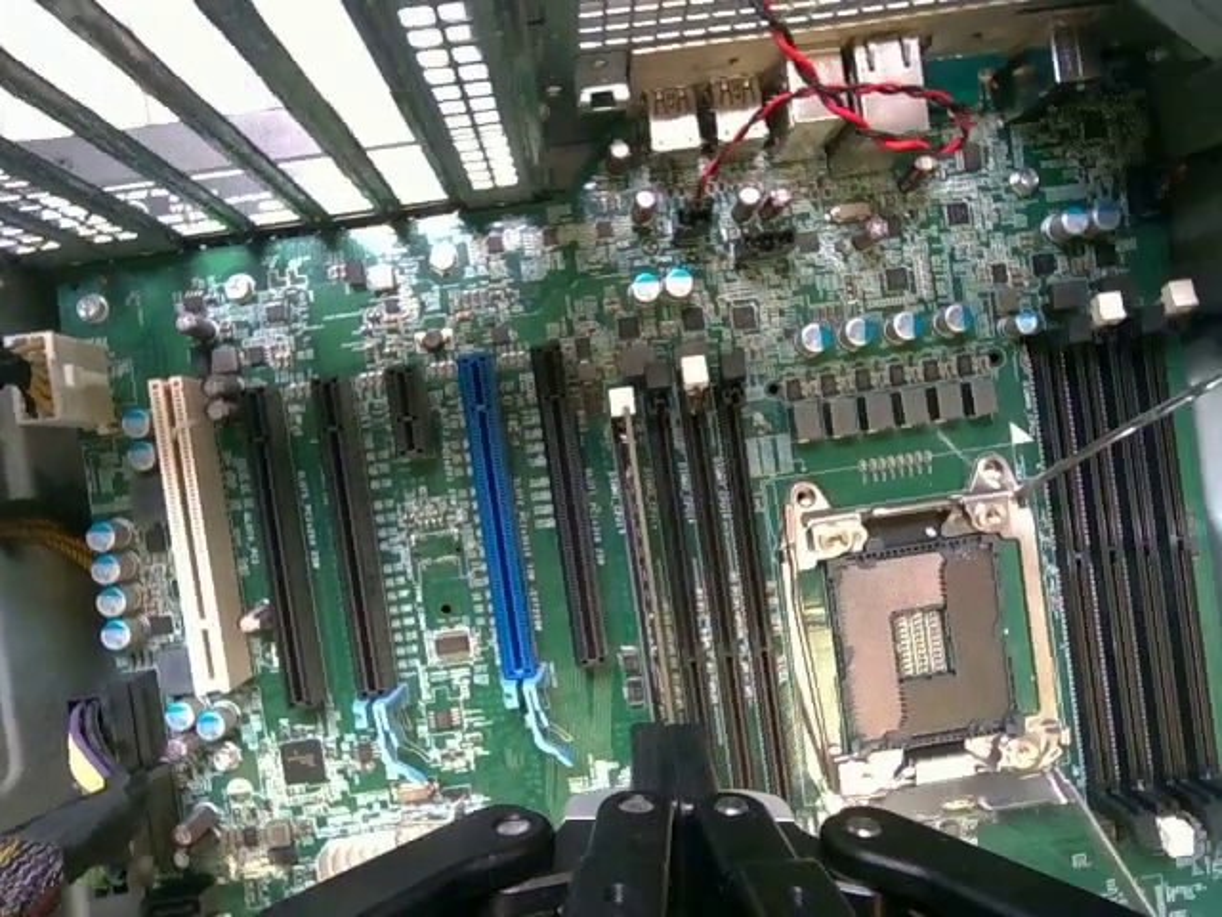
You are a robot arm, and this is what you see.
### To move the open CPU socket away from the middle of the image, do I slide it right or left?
Right.

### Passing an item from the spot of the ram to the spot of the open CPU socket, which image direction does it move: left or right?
Right.

